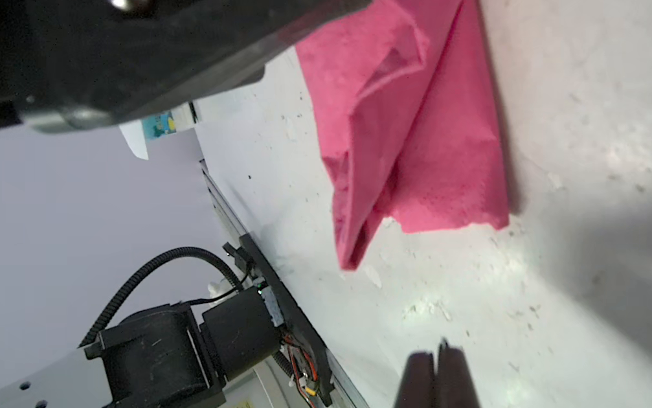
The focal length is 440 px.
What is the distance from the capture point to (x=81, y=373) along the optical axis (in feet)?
1.255

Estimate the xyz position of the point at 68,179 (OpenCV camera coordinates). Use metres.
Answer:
(-0.316, -0.039, 0.657)

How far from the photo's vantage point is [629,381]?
0.291ft

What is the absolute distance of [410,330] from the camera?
0.193 meters

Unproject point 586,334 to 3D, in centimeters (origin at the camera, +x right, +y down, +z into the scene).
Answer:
(5.9, 2.8, 9.5)

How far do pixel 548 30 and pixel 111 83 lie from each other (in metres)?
0.077

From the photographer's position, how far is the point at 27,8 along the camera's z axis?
0.263 feet

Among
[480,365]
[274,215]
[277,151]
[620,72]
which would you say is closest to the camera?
[620,72]

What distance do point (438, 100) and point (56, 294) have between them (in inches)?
28.68

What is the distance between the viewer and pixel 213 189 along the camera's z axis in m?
0.677

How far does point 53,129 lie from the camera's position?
91 millimetres

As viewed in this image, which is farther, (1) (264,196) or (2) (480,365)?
(1) (264,196)

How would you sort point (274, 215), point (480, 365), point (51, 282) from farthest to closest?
point (51, 282) > point (274, 215) > point (480, 365)

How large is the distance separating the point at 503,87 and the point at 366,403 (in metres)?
0.271

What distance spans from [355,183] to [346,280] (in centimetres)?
15.5

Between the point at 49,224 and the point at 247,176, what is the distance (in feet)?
1.268

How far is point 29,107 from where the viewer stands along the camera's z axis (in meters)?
0.088

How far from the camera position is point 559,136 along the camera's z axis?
79mm

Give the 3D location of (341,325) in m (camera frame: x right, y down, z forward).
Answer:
(0.013, 0.069, 0.294)

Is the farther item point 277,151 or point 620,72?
point 277,151

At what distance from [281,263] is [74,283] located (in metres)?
0.429

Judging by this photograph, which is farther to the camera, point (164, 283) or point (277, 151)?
point (164, 283)

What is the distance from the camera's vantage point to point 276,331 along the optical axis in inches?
17.48
